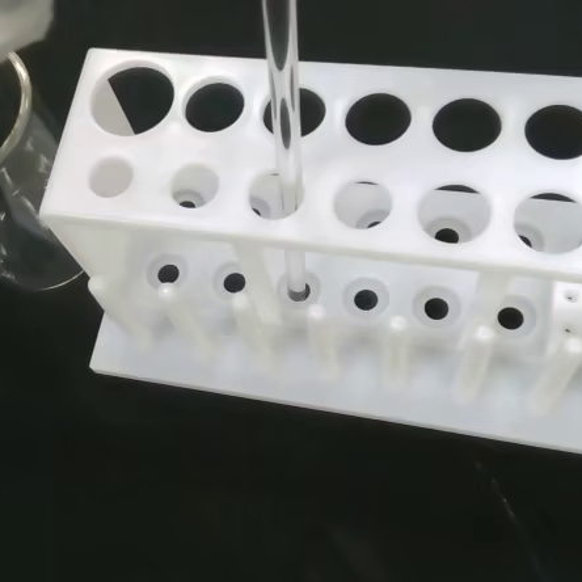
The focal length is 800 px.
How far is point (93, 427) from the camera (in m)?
0.34
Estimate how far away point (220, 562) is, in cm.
30.9
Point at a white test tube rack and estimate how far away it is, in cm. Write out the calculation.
Position in the image: (421, 348)
Edge pixels: (336, 411), (357, 66)
Apparent span = √((357 − 336)² + (411 − 66)²) = 346 px
True span ≈ 13.1 cm
Distance from the camera = focal length × true span / apparent span = 800 × 13.1 / 346 = 30.3 cm
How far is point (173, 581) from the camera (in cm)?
30.9
